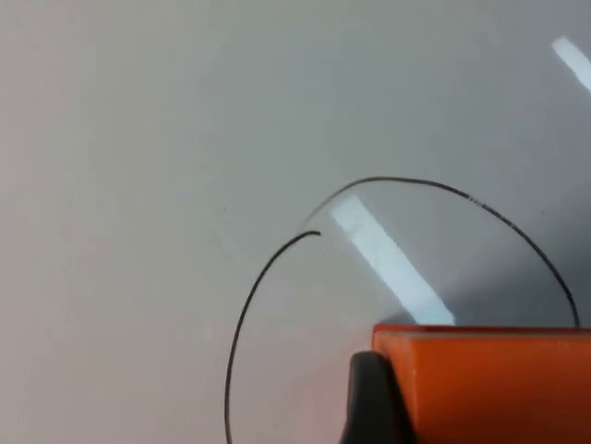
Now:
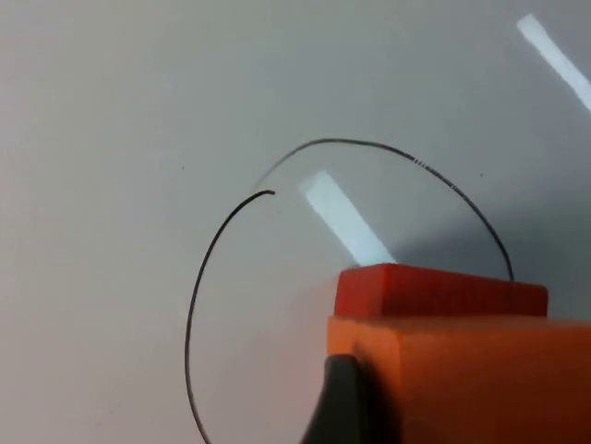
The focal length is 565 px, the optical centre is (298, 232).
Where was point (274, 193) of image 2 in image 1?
[320, 234]
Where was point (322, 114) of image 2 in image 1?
[372, 150]
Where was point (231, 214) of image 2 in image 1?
[275, 254]
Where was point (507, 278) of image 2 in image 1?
[572, 325]
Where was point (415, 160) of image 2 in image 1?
[470, 198]
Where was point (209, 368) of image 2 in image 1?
[250, 417]
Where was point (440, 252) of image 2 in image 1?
[496, 298]
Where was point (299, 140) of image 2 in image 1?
[347, 177]
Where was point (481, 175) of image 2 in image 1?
[541, 216]
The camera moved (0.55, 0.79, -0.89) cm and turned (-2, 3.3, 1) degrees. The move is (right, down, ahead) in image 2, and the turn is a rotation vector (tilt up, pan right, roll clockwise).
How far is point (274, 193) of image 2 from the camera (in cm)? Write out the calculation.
In image 1: (320, 234)
Lens distortion: small
Corrected for the turn = (320, 234) rotated by (2, -3.3, -1) degrees = (287, 214)
Parallax in y = 214 − 193 = 21 px
Pixels from centre = 214 − 232 = -18 px
Depth = (focal length × move down − pixels from centre × move ahead) / parallax = (565 × 0.79 − (-18) × (-0.89)) / 21 = (446.35 − 16.02) / 21 = 430.33 / 21 = 20.5 cm
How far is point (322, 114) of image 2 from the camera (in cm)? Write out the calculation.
In image 1: (372, 150)
Lens distortion: small
Corrected for the turn = (372, 150) rotated by (2, -3.3, -1) degrees = (338, 129)
Parallax in x = 338 − 322 = 16 px
Pixels from centre = 338 − 298 = 40 px
Depth = (focal length × move right − pixels from centre × move ahead) / parallax = (565 × 0.55 − 40 × (-0.89)) / 16 = (310.75 − (-35.6)) / 16 = 346.35 / 16 = 21.6 cm
